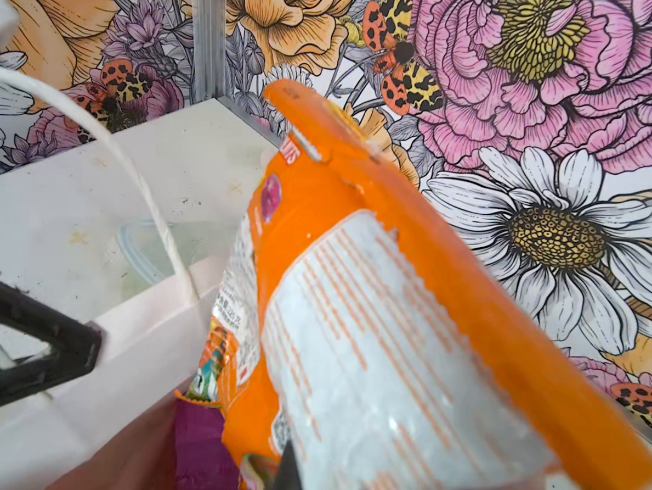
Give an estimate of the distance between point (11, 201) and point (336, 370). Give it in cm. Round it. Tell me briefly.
About 57 cm apart.
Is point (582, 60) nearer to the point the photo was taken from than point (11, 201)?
Yes
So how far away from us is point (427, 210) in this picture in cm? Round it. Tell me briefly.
8 cm from the camera.
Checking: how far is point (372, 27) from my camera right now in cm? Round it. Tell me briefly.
49 cm or so.
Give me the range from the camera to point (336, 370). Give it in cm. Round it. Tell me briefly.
7 cm or so.
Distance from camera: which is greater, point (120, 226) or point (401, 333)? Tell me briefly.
The more distant is point (120, 226).
